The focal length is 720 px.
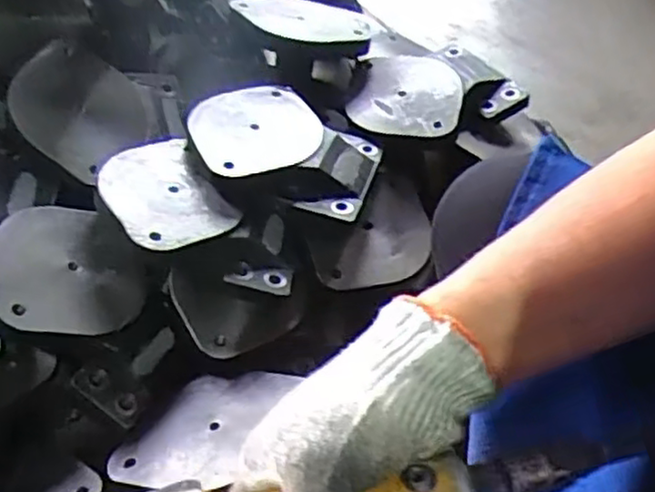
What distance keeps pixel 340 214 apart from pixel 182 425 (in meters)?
0.25

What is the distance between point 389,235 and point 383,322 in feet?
1.37

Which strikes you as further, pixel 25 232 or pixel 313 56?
pixel 313 56

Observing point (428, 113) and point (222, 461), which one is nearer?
point (222, 461)

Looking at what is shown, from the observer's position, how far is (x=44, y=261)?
2.044 feet

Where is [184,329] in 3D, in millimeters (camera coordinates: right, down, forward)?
(-130, 76, 652)

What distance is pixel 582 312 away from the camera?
0.33 m

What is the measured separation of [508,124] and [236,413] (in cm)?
45.9

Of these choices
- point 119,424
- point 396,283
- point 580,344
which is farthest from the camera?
point 396,283

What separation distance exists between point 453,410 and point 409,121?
0.52m

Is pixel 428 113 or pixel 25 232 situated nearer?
pixel 25 232

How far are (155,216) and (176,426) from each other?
0.610 feet

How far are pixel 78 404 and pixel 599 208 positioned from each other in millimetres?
469

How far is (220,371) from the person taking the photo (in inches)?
25.54

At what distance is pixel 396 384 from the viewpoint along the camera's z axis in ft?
0.97

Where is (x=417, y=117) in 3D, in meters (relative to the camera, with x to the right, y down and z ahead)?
(0.099, -0.142, 0.787)

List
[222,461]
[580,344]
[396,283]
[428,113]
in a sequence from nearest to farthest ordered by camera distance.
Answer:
1. [580,344]
2. [222,461]
3. [396,283]
4. [428,113]

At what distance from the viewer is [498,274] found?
32.8cm

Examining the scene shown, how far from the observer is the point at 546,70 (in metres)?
1.34

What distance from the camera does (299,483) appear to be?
274 mm

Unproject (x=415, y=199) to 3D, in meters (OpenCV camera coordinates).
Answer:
(0.094, -0.049, 0.761)

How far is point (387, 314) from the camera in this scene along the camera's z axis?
32.2cm

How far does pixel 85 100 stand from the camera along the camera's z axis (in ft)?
2.42
